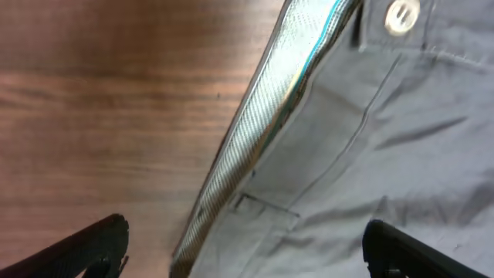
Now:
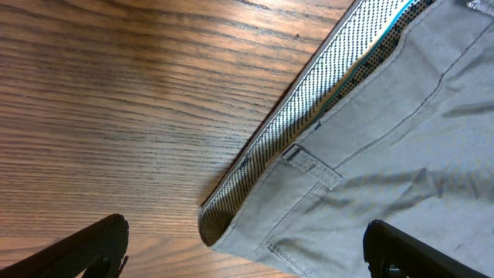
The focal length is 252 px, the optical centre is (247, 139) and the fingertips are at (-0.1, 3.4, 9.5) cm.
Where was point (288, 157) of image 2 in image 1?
[234, 205]
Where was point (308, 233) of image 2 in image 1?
[277, 276]
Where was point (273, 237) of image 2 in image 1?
out of view
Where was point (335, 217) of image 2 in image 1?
[300, 257]
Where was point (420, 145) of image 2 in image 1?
[366, 177]
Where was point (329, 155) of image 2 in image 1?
[276, 198]
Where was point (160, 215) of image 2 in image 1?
[137, 269]
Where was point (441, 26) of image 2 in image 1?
[346, 68]
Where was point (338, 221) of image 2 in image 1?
[304, 261]
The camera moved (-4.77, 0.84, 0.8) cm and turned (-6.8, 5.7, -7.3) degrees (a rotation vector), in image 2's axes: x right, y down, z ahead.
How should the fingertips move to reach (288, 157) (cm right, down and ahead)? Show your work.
Same point in image 1: (234, 205)
Lens distortion: small
With the camera's turn undone = (234, 205) rotated by (6.8, -5.7, 7.3) degrees = (203, 171)
Disparity in x = 203 - 288 = -85 px
Pixels from centre = 203 - 247 = -44 px
Depth = (focal length * move right - pixels from centre * move ahead) / disparity = (252 * (-4.77) - (-44) * 0.8) / (-85) = (-1202.04 - (-35.2)) / (-85) = -1166.84 / (-85) = 13.7 cm
Right of the camera = (x - centre x) * depth / focal length = (288 - 247) * 13.7 / 252 = 2.2 cm
Down from the camera = (y - centre y) * depth / focal length = (157 - 139) * 13.7 / 252 = 1.0 cm
From the fingertips = (right, down, depth) - fingertips = (2.2, 1.0, 13.7) - (-0.1, 3.4, 9.5) = (2.3, -2.4, 4.2) cm
Between the fingers? no
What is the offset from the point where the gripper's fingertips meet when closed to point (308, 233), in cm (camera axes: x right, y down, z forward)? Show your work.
Same point in image 1: (277, 276)
Lens distortion: small
With the camera's turn undone = (277, 276) rotated by (6.8, -5.7, 7.3) degrees = (236, 240)
Disparity in x = 236 - 308 = -72 px
Pixels from centre = 236 - 247 = -11 px
Depth = (focal length * move right - pixels from centre * move ahead) / disparity = (252 * (-4.77) - (-11) * 0.8) / (-72) = (-1202.04 - (-8.8)) / (-72) = -1193.24 / (-72) = 16.6 cm
Right of the camera = (x - centre x) * depth / focal length = (308 - 247) * 16.6 / 252 = 4.0 cm
Down from the camera = (y - centre y) * depth / focal length = (233 - 139) * 16.6 / 252 = 6.2 cm
From the fingertips = (right, down, depth) - fingertips = (4.0, 6.2, 16.6) - (-0.1, 3.4, 9.5) = (4.1, 2.8, 7.1) cm
Between the fingers? no
